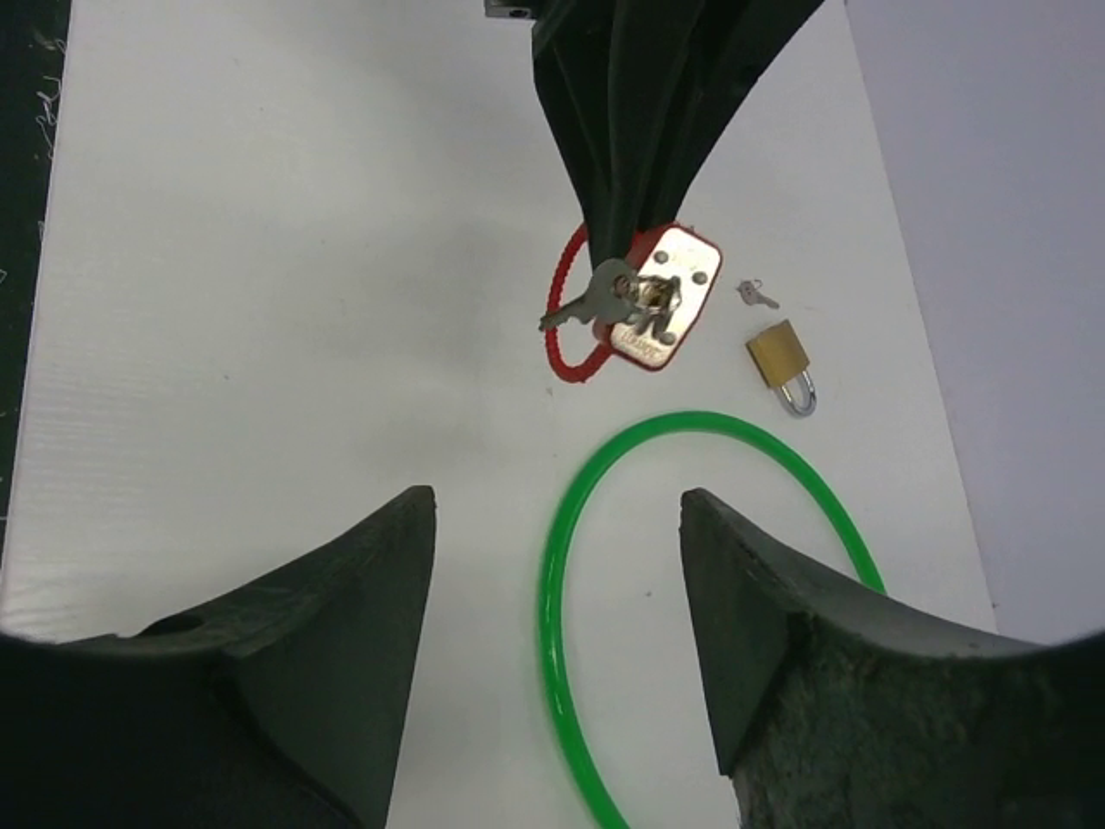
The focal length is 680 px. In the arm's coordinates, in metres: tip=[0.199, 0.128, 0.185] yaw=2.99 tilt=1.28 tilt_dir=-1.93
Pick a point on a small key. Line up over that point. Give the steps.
Small key: at (750, 289)
Spot straight below the gripper: (325, 583)
Gap right in the picture ≈ 0.292 m
Gap up in the picture ≈ 0.237 m
Picture right, in the arm's axes = (cos(yaw), sin(yaw)) = (cos(2.99), sin(2.99)) = (-0.989, 0.151)
Picture up, in the arm's axes = (-sin(yaw), cos(yaw)) = (-0.151, -0.989)
Move = gap right × picture right + gap up × picture up = 0.292 × (-0.989, 0.151) + 0.237 × (-0.151, -0.989) = (-0.325, -0.190) m
New position = tip + move = (0.199, 0.128) + (-0.325, -0.190) = (-0.126, -0.062) m
Length of the move = √((-0.325)² + (-0.190)²) = 0.376 m
Lined up before moving (within 0.02 m)? 0.376 ≥ 0.02, so no
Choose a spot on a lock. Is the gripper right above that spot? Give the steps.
Lock: at (777, 349)
Spot straight below the gripper: (325, 583)
Gap right in the picture ≈ 0.302 m
Gap up in the picture ≈ 0.185 m
Picture right, in the arm's axes = (cos(yaw), sin(yaw)) = (cos(2.99), sin(2.99)) = (-0.989, 0.151)
Picture up, in the arm's axes = (-sin(yaw), cos(yaw)) = (-0.151, -0.989)
Move = gap right × picture right + gap up × picture up = 0.302 × (-0.989, 0.151) + 0.185 × (-0.151, -0.989) = (-0.327, -0.137) m
New position = tip + move = (0.199, 0.128) + (-0.327, -0.137) = (-0.128, -0.009) m
Length of the move = √((-0.327)² + (-0.137)²) = 0.355 m
Lined up (within 0.02 m)? 0.355 ≥ 0.02, so no
